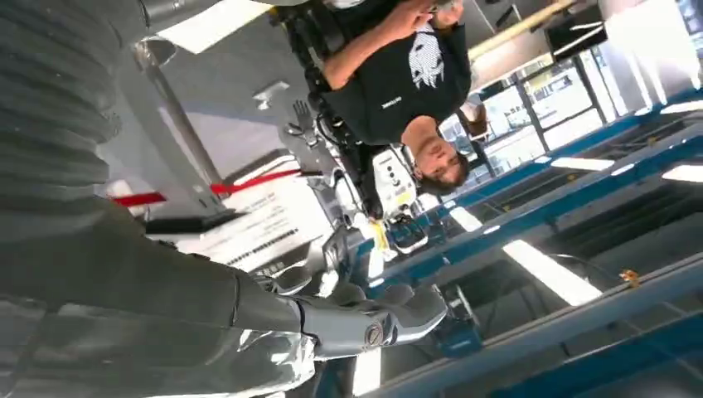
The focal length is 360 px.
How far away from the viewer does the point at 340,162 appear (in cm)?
251.3

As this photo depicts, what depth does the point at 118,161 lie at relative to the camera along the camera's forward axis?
4.906ft
